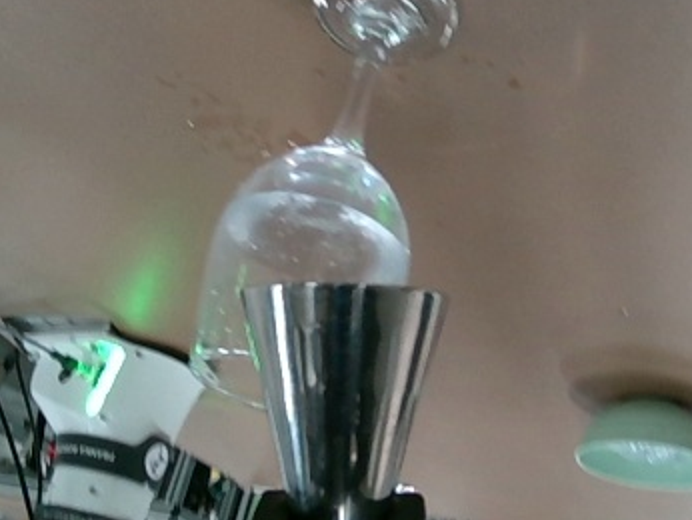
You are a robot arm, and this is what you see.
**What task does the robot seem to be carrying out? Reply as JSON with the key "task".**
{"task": "pouring from a metal cup into a stemmed glass"}

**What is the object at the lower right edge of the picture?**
It is a pale green bowl.

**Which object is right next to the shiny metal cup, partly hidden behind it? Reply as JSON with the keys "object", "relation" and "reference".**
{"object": "stemmed glass", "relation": "next to", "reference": "metal cup"}

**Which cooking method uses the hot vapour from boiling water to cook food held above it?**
That method is called steaming.

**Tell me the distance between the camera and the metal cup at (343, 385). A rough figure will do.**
14 centimetres

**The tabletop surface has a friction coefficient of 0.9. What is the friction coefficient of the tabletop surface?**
The tabletop's friction coefficient is 0.9.

